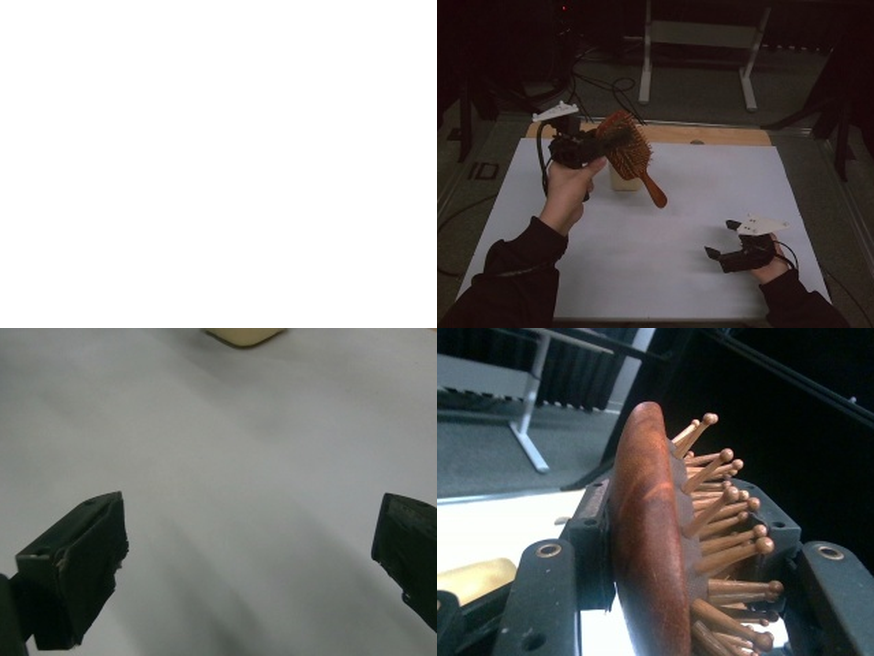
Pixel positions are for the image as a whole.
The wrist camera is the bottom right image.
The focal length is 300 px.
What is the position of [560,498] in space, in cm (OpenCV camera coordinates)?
(-18.4, 1.2, 56.5)

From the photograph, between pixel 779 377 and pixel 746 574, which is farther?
pixel 779 377

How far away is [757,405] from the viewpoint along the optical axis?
46.47 inches

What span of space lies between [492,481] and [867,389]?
4.969 feet

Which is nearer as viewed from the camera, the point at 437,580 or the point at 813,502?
the point at 437,580

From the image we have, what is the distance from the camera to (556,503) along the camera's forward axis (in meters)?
0.55

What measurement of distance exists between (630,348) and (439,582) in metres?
1.21

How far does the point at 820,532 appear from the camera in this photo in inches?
42.22

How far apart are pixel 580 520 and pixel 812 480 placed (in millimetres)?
1155

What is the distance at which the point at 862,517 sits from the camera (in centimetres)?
99.2

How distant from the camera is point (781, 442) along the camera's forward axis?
113.6 centimetres

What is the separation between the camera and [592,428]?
2.28 m

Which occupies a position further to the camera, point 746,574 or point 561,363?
point 561,363

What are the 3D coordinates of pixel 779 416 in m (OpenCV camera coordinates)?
(0.464, -0.285, 1.131)

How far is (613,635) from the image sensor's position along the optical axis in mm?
373

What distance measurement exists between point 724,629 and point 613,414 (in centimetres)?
276.9

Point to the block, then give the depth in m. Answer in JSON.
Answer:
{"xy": [469, 577], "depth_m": 0.236}

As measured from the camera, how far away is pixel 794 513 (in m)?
1.12
